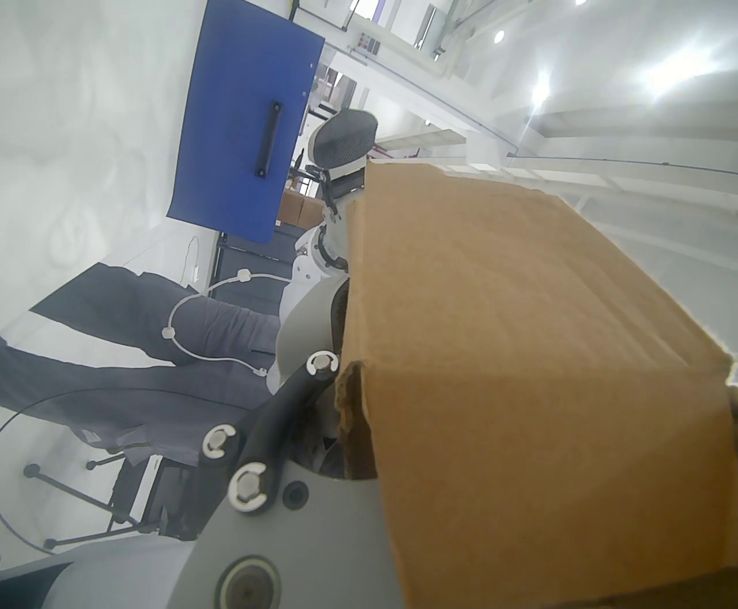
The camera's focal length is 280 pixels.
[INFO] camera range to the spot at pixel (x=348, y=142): 22 centimetres
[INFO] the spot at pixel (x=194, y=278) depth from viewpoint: 324 centimetres
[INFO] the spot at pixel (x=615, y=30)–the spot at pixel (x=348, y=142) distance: 564 centimetres
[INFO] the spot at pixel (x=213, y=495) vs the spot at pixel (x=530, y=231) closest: The spot at pixel (x=213, y=495)
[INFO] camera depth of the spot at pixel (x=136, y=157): 31 centimetres
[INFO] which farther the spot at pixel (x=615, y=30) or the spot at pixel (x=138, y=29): The spot at pixel (x=615, y=30)
